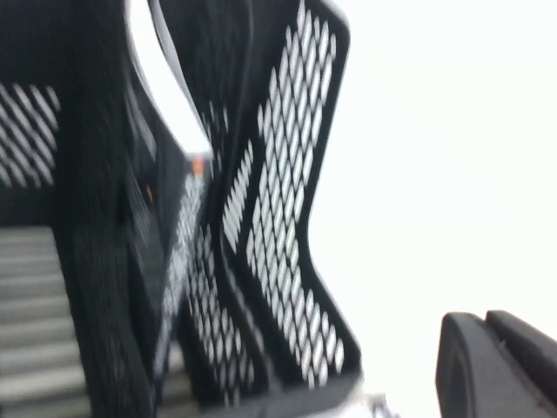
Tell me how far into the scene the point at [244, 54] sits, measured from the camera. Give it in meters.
0.436m.
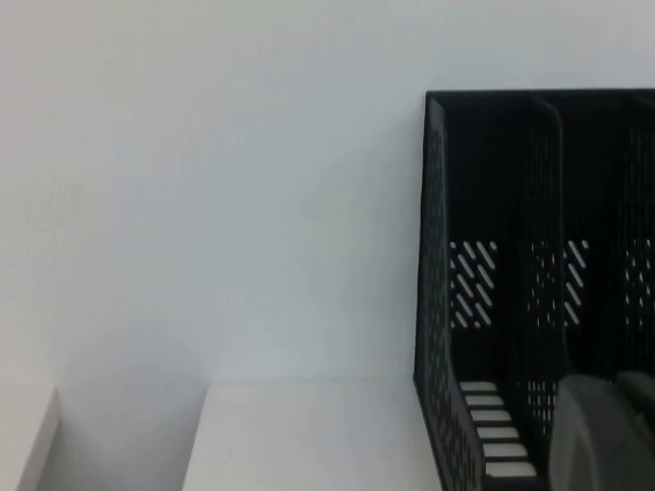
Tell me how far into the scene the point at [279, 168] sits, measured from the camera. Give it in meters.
0.618m.
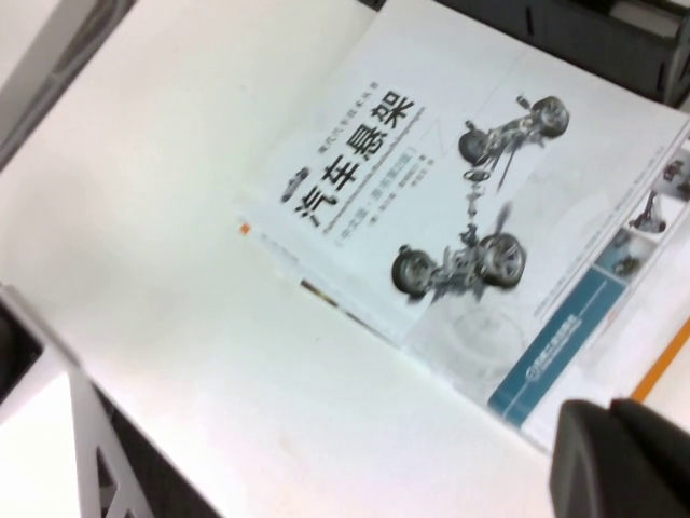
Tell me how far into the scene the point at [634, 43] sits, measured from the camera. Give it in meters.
0.337m.
